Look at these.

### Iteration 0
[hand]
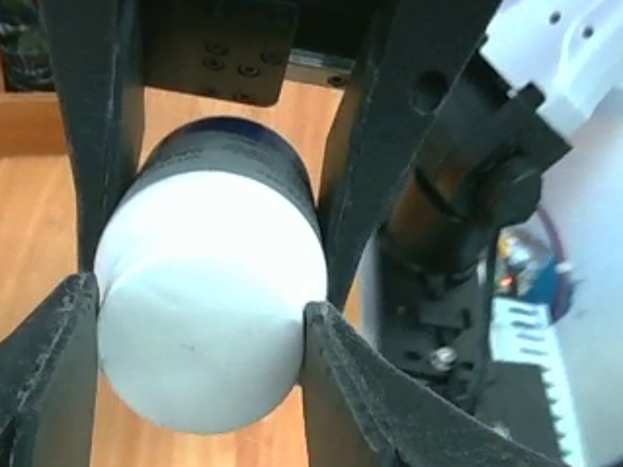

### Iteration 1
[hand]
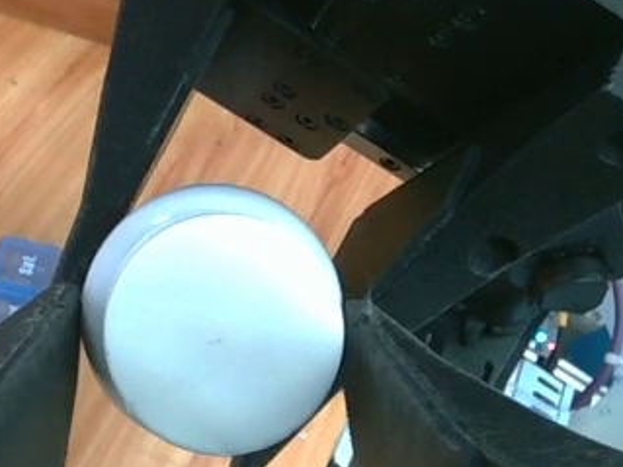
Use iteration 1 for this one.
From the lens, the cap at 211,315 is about one hundred twenty-three millimetres away.
